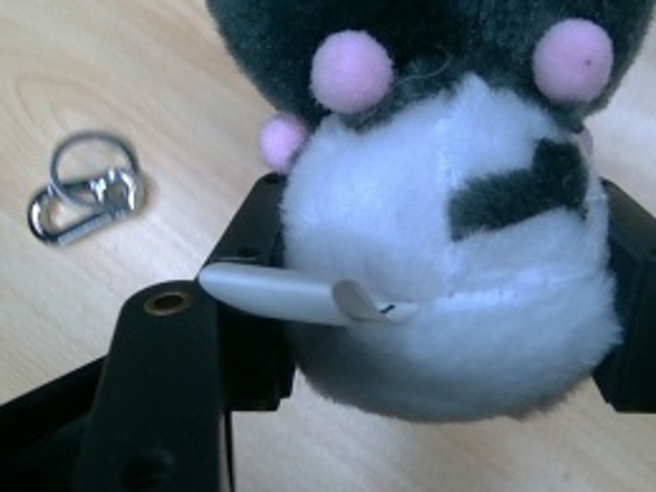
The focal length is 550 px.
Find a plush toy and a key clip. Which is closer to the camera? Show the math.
Plush toy: pixel (432, 11), depth ≈ 6.4 cm
Key clip: pixel (102, 195), depth ≈ 21.1 cm
Compare the depths: 6.4 < 21.1
Answer: plush toy
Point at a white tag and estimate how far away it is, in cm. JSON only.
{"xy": [246, 283], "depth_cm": 6.8}
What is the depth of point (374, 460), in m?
0.189
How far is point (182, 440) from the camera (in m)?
0.049
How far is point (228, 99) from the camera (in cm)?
21.3
